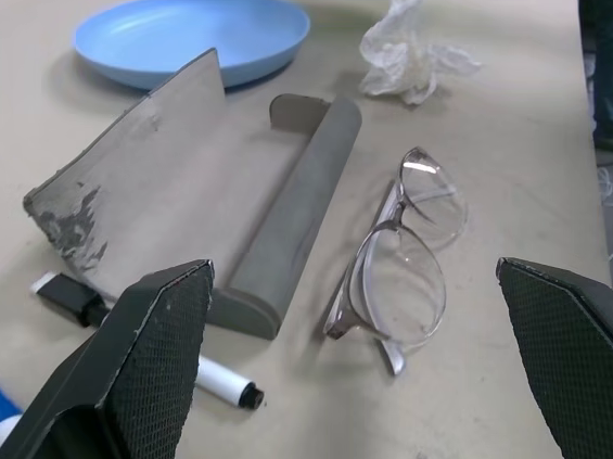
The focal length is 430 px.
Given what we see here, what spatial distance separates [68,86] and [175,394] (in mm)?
315

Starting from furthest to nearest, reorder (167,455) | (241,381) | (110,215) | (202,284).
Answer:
1. (110,215)
2. (241,381)
3. (202,284)
4. (167,455)

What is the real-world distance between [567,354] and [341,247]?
12.3 centimetres

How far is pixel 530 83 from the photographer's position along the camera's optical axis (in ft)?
1.036

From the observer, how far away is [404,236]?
0.637 feet

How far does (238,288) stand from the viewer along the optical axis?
14.2 cm

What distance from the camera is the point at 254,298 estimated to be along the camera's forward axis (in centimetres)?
14.2

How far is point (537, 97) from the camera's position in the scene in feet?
0.979

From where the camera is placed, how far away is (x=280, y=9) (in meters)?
0.396

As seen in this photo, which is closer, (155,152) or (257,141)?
(155,152)

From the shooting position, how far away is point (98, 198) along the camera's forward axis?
16.8cm

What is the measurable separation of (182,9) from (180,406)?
1.414 feet

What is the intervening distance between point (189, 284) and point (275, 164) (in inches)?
6.22

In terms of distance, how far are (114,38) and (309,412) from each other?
1.154 feet

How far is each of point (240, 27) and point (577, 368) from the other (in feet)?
1.317

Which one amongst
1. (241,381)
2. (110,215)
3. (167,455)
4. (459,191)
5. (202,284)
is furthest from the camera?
(459,191)

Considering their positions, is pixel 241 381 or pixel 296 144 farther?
pixel 296 144

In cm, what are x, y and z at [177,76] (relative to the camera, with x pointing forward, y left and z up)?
(21.1, 6.3, 7.4)

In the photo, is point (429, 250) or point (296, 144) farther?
point (296, 144)

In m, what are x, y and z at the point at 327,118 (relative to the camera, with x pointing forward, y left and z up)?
(0.219, -0.011, 0.056)

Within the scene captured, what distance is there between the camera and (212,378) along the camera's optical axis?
0.451 feet

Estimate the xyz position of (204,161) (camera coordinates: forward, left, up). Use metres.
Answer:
(0.238, 0.056, 0.037)

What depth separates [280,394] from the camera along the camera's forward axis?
0.459 ft
